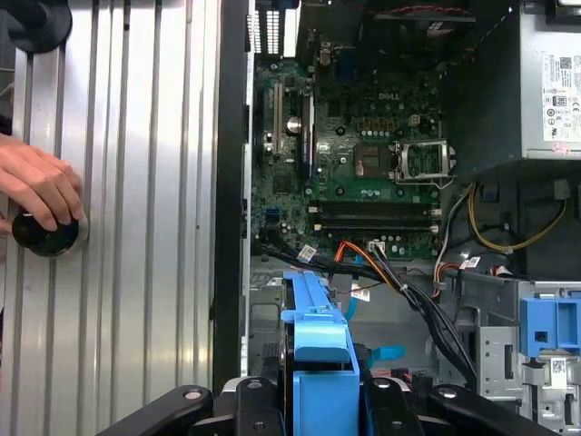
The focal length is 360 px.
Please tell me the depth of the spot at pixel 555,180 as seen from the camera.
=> 38.0 centimeters
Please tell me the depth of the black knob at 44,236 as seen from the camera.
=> 39.5 centimeters
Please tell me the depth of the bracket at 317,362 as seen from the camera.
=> 11.8 centimeters
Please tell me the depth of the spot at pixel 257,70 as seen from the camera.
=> 44.6 centimeters
